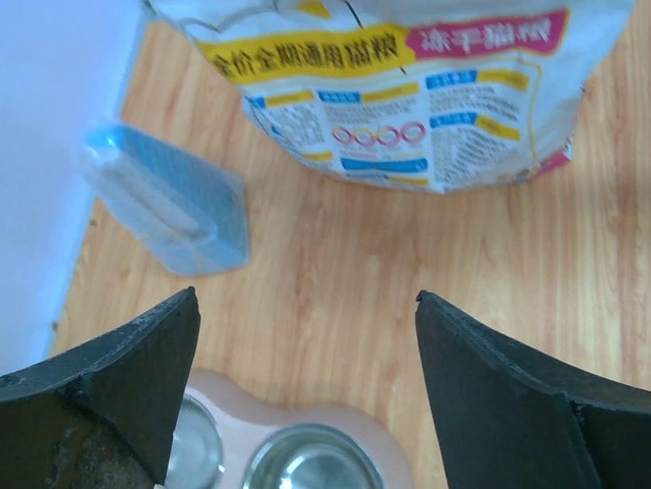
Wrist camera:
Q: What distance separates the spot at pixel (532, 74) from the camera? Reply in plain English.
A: Maybe 26.0 centimetres.
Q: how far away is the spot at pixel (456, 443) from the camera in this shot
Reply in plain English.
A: It's about 11.1 centimetres away.
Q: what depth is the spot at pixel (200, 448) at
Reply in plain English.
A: Roughly 44.8 centimetres.
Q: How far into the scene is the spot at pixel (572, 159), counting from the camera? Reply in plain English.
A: It's roughly 43.9 centimetres from the lens.
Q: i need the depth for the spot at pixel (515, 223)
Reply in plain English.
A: It's about 43.8 centimetres away.
